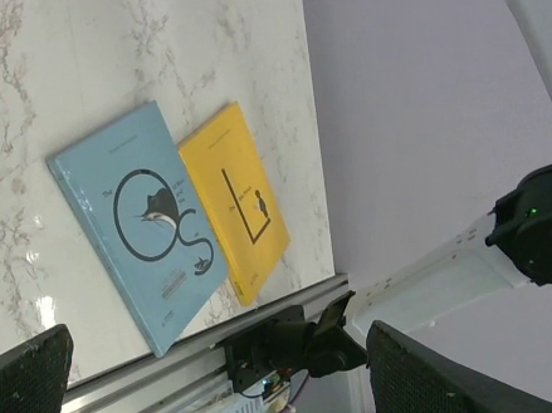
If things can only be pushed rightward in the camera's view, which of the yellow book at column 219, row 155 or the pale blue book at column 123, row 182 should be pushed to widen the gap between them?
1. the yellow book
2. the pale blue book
1. the yellow book
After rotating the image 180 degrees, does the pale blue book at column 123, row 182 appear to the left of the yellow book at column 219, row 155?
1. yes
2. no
2. no
